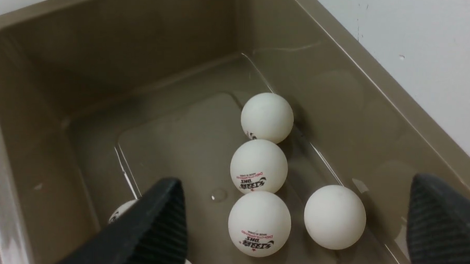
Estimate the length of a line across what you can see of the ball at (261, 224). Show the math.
Actual size ≈ 3.9 cm
Opposite edges: (228, 224), (291, 224)
Size in pixels = 291 − 228 = 63 px
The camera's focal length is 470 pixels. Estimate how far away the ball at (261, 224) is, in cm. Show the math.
Depth = focal length × actual size ÷ size in pixels = 470 × 3.9 ÷ 63 = 29.1 cm
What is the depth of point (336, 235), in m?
0.293
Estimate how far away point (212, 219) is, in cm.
32.7
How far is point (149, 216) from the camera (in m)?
0.093
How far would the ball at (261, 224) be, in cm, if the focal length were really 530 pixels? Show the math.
Depth = focal length × actual size ÷ size in pixels = 530 × 3.9 ÷ 63 = 32.8 cm
